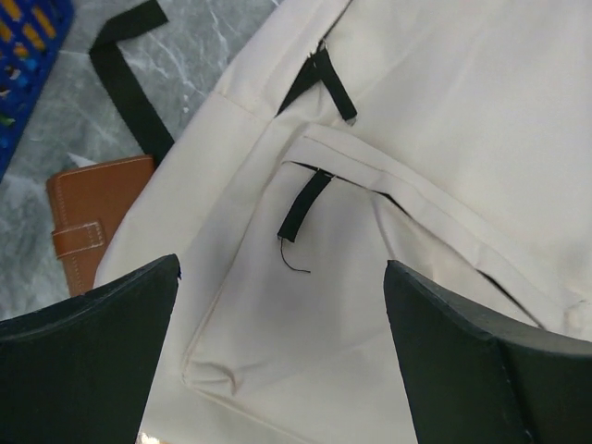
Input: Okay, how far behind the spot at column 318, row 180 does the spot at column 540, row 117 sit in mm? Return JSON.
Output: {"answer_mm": 33}
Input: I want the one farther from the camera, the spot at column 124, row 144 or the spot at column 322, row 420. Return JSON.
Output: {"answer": "spot at column 124, row 144"}
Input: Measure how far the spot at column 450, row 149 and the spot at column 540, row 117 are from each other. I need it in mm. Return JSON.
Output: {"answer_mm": 69}
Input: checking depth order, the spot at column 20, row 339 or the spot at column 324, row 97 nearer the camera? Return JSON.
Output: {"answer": "spot at column 20, row 339"}
